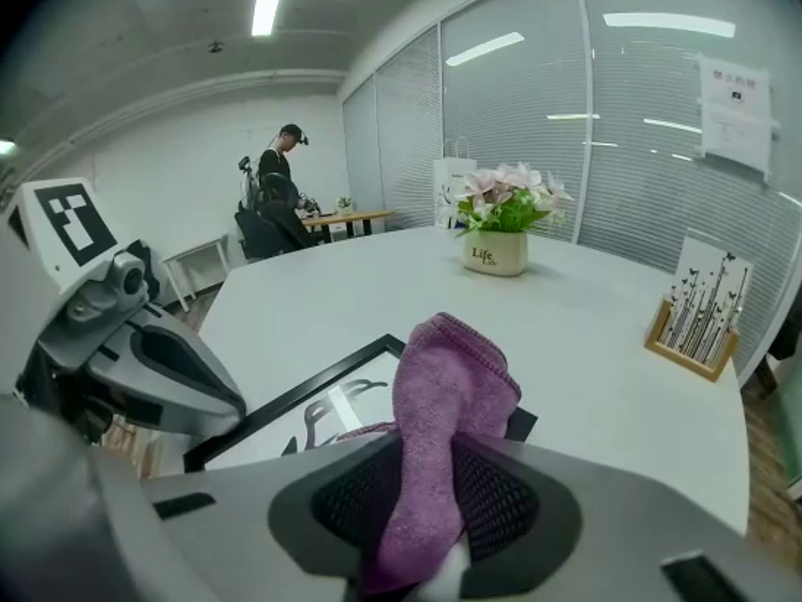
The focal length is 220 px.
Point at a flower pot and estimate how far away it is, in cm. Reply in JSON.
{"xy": [493, 254], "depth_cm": 37.0}
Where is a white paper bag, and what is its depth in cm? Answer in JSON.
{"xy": [451, 170], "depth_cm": 76.9}
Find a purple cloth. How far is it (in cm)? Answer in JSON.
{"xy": [451, 385], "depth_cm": 11.8}
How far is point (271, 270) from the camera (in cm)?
49.9
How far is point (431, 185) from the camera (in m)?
1.886
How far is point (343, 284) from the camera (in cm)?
37.0
